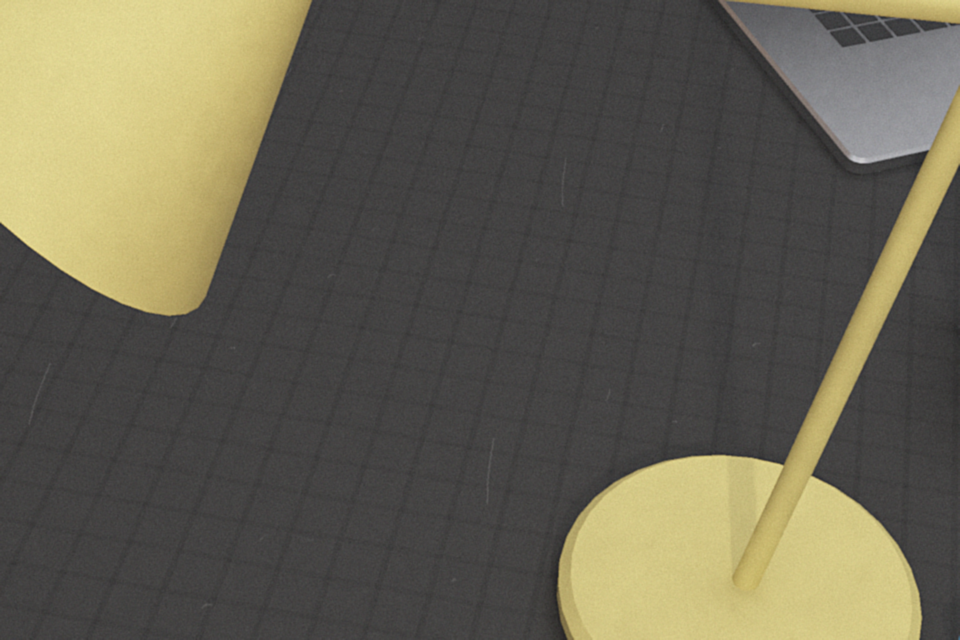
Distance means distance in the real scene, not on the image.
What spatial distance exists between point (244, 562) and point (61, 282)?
8.35 inches

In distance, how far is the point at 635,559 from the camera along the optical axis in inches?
32.49

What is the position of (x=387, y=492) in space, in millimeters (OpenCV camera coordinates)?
(-43, 80, 872)

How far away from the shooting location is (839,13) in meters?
1.156

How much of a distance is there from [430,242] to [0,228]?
0.228 metres

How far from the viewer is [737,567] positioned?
815 mm

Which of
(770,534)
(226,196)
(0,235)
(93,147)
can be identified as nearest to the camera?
(93,147)

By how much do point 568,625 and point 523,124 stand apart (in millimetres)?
369

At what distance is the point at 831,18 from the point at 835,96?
80mm

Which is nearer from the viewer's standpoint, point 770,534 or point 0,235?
point 770,534

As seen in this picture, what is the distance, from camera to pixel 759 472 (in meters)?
0.866

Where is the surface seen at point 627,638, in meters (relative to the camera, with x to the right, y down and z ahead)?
(0.062, 0.134, 0.794)

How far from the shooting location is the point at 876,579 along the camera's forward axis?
2.700ft

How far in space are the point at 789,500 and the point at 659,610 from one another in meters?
0.076

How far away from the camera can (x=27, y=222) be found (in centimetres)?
48.6

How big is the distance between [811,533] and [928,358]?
157 millimetres

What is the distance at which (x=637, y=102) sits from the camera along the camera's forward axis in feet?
3.614

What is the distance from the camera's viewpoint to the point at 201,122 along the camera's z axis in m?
0.504

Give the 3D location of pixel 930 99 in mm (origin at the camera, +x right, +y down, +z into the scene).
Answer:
(262, -128, 1096)

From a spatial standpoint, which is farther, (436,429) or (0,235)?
(0,235)

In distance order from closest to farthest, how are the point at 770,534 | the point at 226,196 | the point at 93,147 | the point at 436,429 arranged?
the point at 93,147 < the point at 226,196 < the point at 770,534 < the point at 436,429

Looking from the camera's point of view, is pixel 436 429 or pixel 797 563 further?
pixel 436 429

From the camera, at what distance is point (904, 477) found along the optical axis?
0.892 metres
